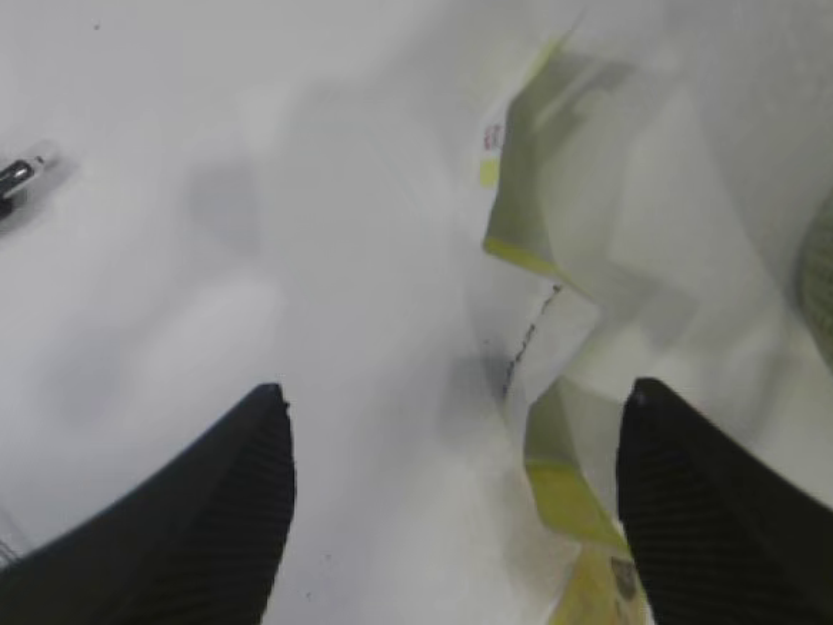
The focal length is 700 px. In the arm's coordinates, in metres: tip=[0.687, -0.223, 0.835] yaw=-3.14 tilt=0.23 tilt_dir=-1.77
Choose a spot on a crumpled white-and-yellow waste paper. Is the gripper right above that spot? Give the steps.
Crumpled white-and-yellow waste paper: at (563, 295)
Going straight down, the gripper lands at: (441, 331)
Offset right in the image ≈ 0.028 m
Offset up in the image ≈ 0.008 m
Image right, in the arm's axes = (cos(yaw), sin(yaw)) = (cos(-3.14), sin(-3.14)) = (-1.000, -0.002)
Image up, in the arm's axes = (-sin(yaw), cos(yaw)) = (0.002, -1.000)
Move = offset right × image right + offset up × image up = 0.028 × (-1.000, -0.002) + 0.008 × (0.002, -1.000) = (-0.028, -0.008) m
New position = tip + move = (0.687, -0.223) + (-0.028, -0.008) = (0.659, -0.231) m
Distance to move = √((-0.028)² + (-0.008)²) = 0.029 m
Lined up (within 0.02 m)? 0.029 ≥ 0.02, so no
